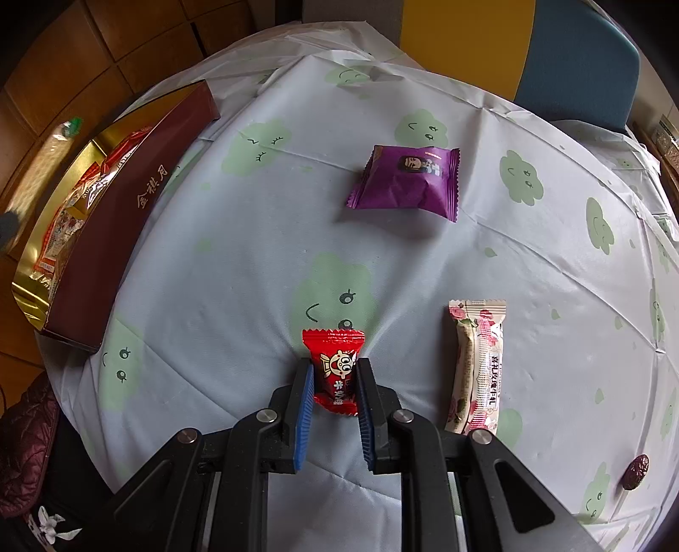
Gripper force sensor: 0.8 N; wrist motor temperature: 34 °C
- hey which is further back, the surface at (371,353) or the pale blue tablecloth near (254,254)
= pale blue tablecloth near (254,254)
- Give the depth of the surface at (243,396) relative to the camera. Answer in inches. Digits only.
= 4.7
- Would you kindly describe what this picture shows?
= A black two-fingered gripper is around a small red wrapped item on a covered table, with a purple packet, a flowered packet and an open box of wrapped items nearby.
- Work out how far the surface at (310,359) is from the camera's viewpoint. Answer in inches. Digits only.
= 4.6
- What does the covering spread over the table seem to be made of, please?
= Thin plastic or vinyl
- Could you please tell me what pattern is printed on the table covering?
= It has green cloud-like shapes, some with little smiling or sleepy faces.
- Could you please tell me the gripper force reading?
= 0.8 N
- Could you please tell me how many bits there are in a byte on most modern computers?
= Eight bits
